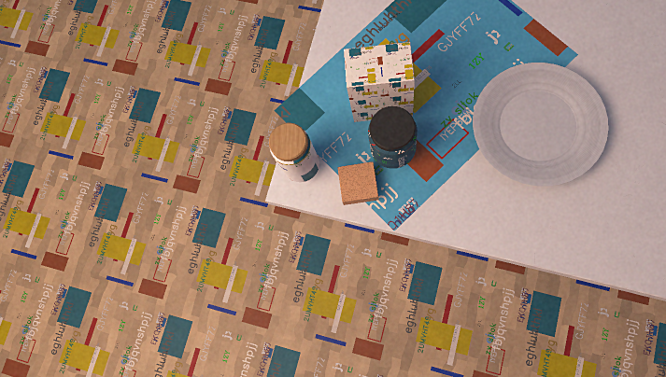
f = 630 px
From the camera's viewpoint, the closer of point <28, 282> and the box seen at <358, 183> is the box seen at <358, 183>.
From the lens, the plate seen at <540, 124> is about 1.05 m away.
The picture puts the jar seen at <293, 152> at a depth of 0.95 m.
